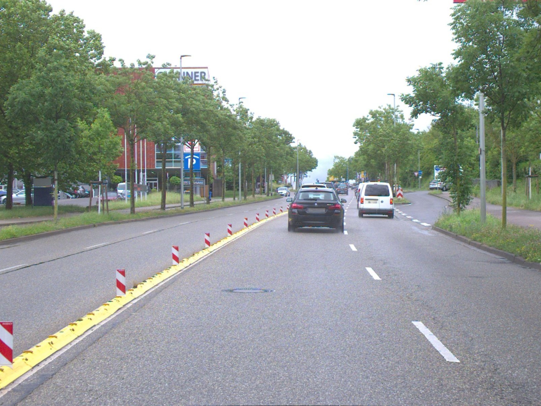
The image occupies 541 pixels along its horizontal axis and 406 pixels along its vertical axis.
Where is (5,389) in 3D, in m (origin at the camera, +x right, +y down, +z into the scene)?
(-1.93, 1.35, 8.46)

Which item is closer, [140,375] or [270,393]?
[270,393]

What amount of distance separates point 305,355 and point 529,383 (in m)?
2.10

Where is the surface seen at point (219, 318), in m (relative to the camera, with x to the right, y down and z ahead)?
(-0.58, 1.30, 13.17)

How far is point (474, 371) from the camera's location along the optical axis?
380 inches

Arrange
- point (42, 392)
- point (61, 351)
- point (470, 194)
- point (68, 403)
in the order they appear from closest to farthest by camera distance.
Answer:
1. point (68, 403)
2. point (42, 392)
3. point (61, 351)
4. point (470, 194)

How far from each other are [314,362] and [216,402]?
216 cm

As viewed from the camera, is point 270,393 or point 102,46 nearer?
point 270,393

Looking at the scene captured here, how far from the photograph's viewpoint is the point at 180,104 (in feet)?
202

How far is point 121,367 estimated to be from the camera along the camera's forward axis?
955cm

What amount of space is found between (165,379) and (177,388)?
0.27m

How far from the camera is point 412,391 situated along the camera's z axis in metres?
8.67

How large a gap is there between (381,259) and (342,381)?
15589 mm

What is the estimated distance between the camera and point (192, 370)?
31.2ft

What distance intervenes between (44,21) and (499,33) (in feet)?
134

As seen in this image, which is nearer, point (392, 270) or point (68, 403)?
point (68, 403)

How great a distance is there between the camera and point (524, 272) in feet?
70.0

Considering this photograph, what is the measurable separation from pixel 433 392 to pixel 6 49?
54.8 m

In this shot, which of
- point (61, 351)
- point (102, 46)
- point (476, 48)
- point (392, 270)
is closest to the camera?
point (61, 351)

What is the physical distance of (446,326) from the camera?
12699 millimetres

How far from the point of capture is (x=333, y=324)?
13.0 metres

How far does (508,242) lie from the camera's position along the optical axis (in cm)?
2875

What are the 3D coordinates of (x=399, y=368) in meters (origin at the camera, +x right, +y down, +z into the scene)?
(1.08, 1.38, 9.70)
